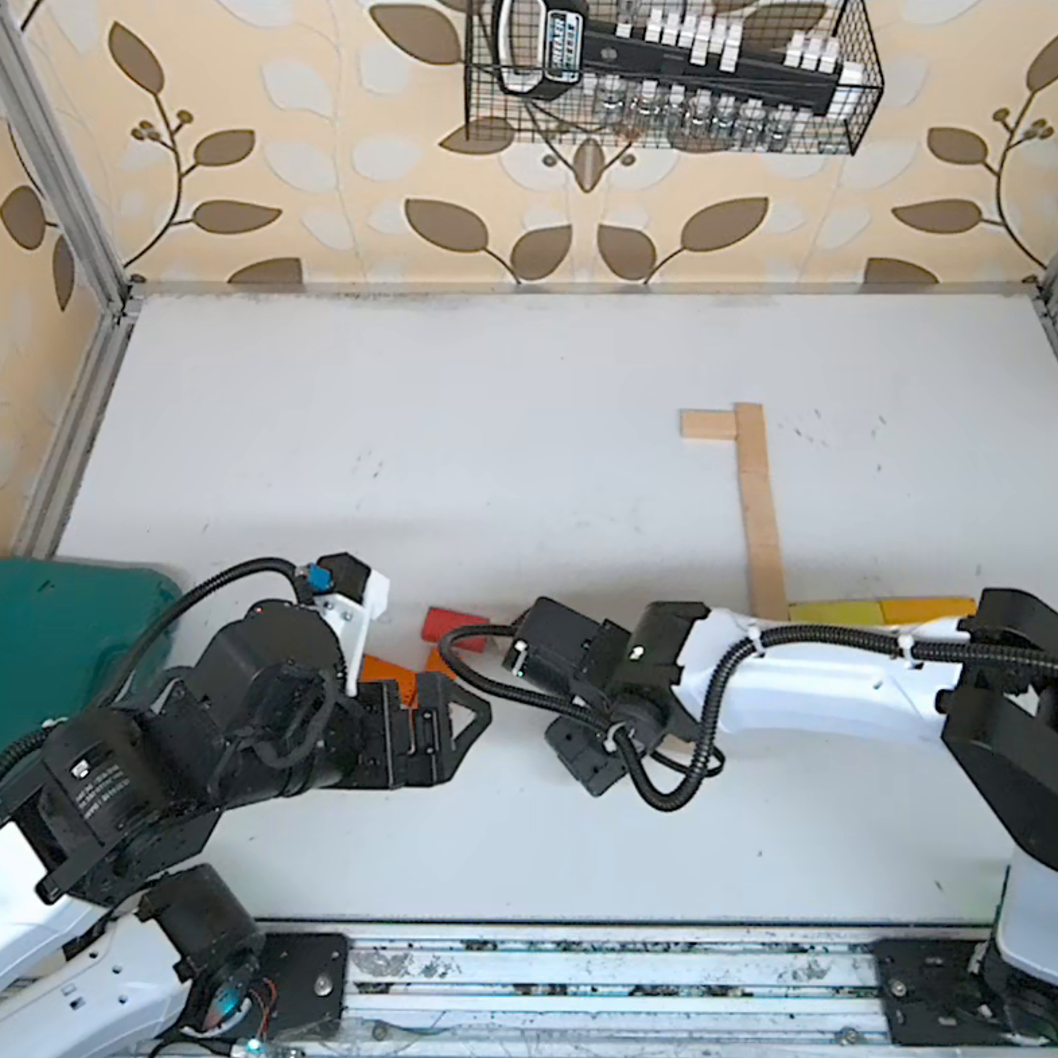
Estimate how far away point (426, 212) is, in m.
1.180
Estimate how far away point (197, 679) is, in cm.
52.5
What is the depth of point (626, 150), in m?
1.110
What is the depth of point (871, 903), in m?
0.807
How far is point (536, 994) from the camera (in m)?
0.762
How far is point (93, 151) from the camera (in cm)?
111.3
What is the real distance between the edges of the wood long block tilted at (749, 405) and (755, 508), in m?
0.120
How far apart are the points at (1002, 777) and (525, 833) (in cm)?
48.8
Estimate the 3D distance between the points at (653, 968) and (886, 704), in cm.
39.2
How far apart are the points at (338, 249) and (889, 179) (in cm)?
65.5
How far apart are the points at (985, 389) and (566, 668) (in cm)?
68.2
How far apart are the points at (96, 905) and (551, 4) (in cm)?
72.0
